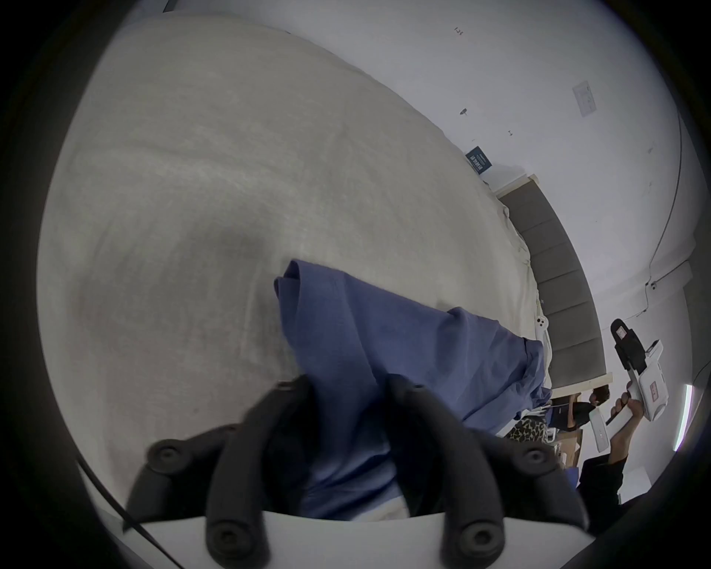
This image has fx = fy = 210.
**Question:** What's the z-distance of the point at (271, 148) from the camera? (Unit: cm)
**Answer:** Roughly 13.9 cm from the viewpoint.

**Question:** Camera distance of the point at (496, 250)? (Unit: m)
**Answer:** The depth is 0.476 m.

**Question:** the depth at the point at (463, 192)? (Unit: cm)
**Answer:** Its depth is about 45.0 cm.

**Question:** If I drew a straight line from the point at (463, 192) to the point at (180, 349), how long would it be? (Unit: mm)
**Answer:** My estimate is 578 mm.

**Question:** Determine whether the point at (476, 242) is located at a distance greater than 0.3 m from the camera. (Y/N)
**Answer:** Y

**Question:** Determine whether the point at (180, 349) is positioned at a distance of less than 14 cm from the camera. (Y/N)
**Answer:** Y

